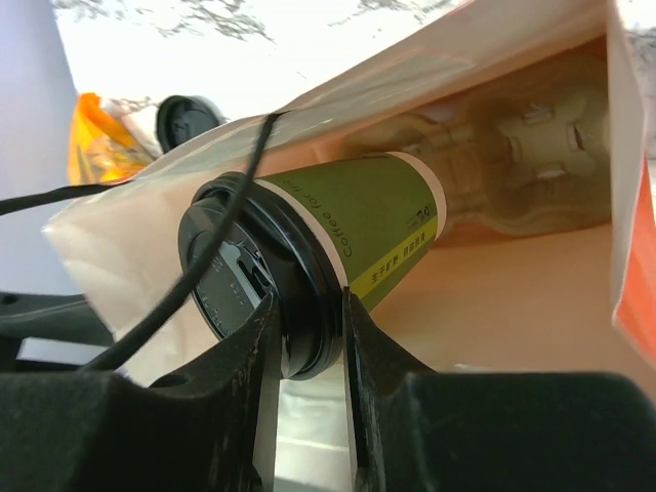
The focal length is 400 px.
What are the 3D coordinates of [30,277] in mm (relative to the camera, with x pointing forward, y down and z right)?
(603, 44, -455)

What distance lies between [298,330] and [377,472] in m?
0.08

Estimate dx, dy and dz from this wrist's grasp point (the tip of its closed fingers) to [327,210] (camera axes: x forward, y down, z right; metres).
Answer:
(0.007, -0.034, 0.005)

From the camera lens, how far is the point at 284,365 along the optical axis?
14.3cm

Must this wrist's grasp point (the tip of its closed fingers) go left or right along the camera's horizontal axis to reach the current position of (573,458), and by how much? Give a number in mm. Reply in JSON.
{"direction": "right", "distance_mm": 24}

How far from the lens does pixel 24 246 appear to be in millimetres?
588

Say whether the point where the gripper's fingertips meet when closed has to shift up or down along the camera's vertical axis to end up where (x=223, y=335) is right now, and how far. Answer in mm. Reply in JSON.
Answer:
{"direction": "down", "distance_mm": 21}

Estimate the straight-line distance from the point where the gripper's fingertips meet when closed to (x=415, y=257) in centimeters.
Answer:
7.2

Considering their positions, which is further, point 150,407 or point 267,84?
point 267,84

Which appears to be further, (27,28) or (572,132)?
(27,28)

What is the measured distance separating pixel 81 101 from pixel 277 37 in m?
0.29

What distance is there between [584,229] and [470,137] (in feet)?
0.35

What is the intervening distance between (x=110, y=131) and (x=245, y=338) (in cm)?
50.9

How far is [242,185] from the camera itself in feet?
0.47

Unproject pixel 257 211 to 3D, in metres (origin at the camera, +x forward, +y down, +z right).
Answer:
(0.143, -0.013, -0.026)

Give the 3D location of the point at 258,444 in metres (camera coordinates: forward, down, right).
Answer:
(0.090, 0.044, -0.016)

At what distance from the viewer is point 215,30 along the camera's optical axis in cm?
41.0

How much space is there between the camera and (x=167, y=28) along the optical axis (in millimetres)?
442

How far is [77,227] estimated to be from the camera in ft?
0.57

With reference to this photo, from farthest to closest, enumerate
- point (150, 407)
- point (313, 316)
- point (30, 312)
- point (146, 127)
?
point (146, 127) → point (30, 312) → point (313, 316) → point (150, 407)

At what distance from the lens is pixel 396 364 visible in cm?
8.1

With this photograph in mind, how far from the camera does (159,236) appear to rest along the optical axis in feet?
0.64

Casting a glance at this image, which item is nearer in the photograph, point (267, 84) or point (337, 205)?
point (337, 205)

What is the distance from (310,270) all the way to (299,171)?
0.172 ft

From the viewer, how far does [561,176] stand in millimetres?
285

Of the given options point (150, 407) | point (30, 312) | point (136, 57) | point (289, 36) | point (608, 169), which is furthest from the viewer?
point (136, 57)

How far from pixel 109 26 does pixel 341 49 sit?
330 millimetres
